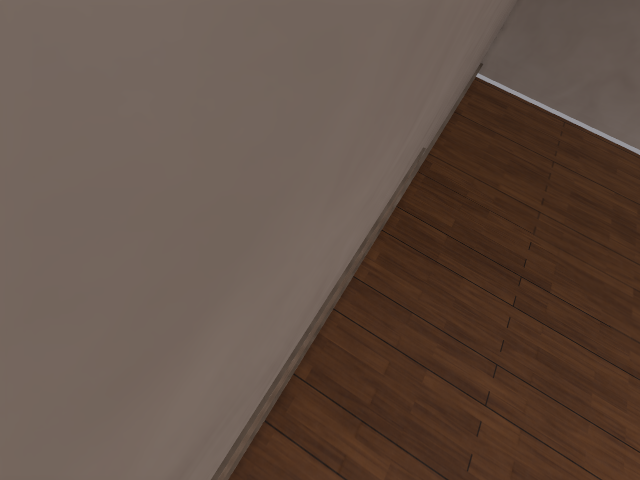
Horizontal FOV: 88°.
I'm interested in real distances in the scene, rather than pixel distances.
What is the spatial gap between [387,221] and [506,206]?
51.93 inches

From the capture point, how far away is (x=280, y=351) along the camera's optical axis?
2.815ft

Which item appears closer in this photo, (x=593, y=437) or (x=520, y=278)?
(x=593, y=437)

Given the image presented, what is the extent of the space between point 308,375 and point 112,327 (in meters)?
2.31

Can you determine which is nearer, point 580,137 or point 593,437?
point 593,437

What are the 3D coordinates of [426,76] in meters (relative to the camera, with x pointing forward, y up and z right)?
(0.518, 0.256, 0.167)

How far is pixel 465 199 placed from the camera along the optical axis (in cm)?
330.9

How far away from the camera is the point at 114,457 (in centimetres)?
20.2

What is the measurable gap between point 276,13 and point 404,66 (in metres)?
0.27

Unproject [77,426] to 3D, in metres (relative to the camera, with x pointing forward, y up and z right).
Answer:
(0.143, -0.080, -0.104)

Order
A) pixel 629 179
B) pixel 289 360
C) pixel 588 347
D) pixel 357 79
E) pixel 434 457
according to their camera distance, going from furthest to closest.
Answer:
pixel 629 179, pixel 588 347, pixel 434 457, pixel 289 360, pixel 357 79

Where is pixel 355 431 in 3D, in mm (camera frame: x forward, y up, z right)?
(2134, -1234, 229)

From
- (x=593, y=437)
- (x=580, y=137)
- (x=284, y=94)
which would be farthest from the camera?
(x=580, y=137)

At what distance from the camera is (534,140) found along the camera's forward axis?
396.5cm

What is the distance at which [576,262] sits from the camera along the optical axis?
10.223 ft

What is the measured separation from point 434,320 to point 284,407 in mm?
1302

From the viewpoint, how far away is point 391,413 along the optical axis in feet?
7.28

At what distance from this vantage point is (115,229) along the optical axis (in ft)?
0.33

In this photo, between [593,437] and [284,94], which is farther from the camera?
[593,437]

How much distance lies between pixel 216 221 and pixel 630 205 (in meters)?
4.92

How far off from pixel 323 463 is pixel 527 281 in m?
2.26

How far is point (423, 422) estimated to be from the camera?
2.22 m

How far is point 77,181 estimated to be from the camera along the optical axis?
0.08 metres
